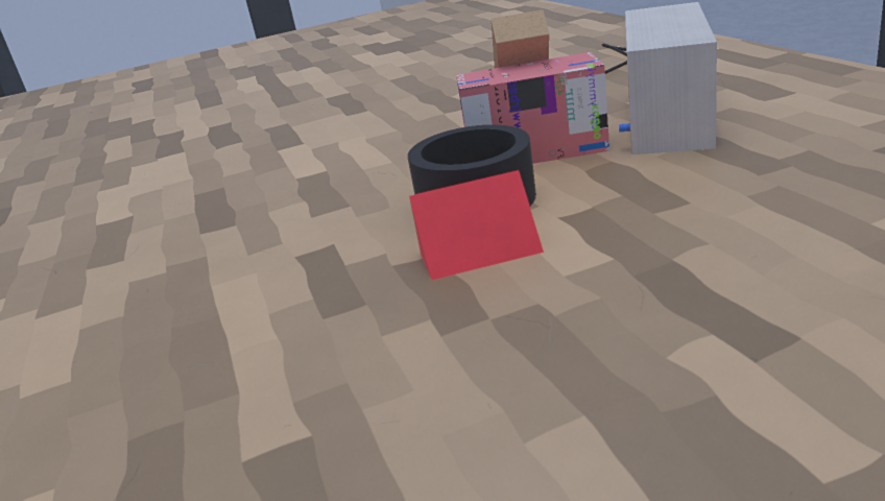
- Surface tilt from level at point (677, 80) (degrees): 90
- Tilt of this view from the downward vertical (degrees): 63
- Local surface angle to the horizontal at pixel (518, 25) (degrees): 35
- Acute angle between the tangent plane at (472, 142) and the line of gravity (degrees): 0
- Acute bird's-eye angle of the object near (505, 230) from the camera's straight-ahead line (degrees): 83
